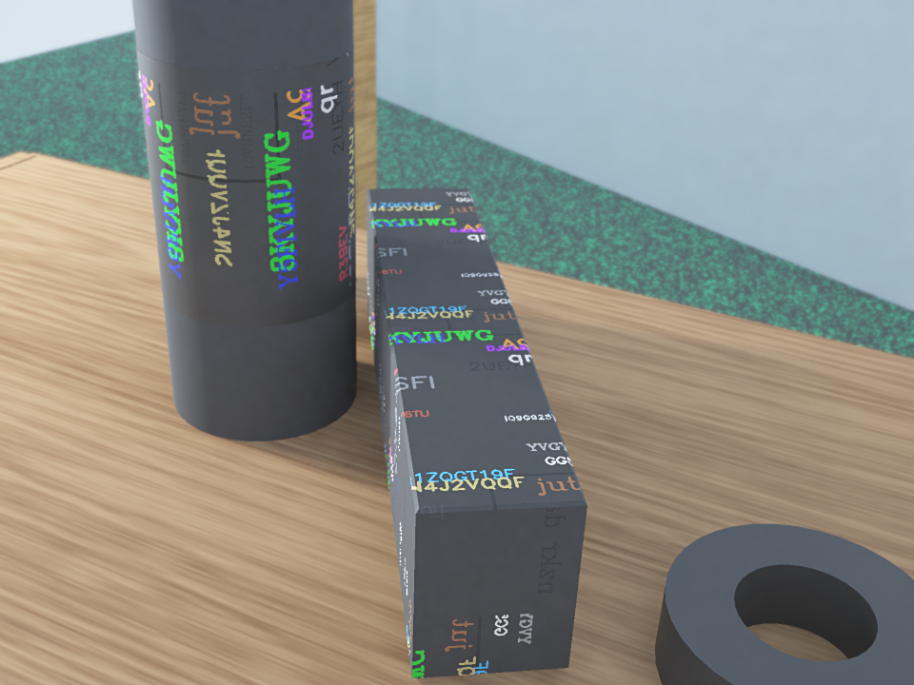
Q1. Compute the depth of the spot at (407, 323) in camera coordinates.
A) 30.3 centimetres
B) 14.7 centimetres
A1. A) 30.3 centimetres

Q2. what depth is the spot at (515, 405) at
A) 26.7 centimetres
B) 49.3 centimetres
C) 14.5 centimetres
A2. A) 26.7 centimetres

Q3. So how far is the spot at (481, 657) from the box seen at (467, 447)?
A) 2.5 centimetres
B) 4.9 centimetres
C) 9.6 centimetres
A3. B) 4.9 centimetres

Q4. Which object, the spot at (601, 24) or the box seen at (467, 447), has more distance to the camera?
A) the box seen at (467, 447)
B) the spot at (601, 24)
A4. B) the spot at (601, 24)

